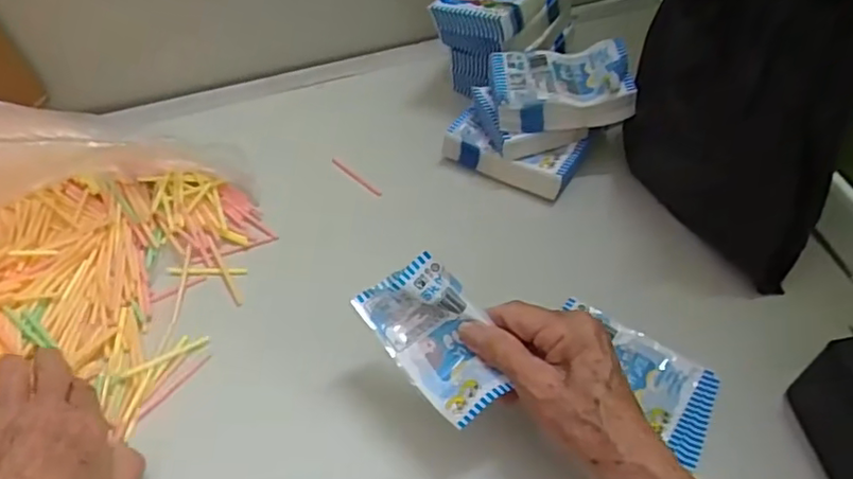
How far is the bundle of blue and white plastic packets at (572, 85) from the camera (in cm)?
51.1
